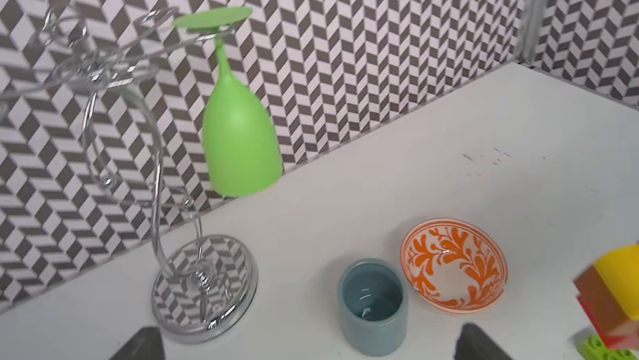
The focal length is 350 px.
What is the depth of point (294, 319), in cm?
43.9
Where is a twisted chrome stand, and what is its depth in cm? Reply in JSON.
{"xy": [206, 282], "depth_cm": 47.7}
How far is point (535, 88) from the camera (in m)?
0.700
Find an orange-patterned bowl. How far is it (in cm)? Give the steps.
Position in the image: (454, 266)
Endpoints: (422, 296), (485, 233)
Size in pixels = √((485 − 422)² + (296 − 233)²) = 89 px
Actual size ≈ 10.3 cm
Depth = focal length × actual size ÷ size in pixels = 350 × 10.3 ÷ 89 = 40.5 cm
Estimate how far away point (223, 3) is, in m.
0.503
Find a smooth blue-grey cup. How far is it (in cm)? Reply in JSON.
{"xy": [370, 288], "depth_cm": 42.0}
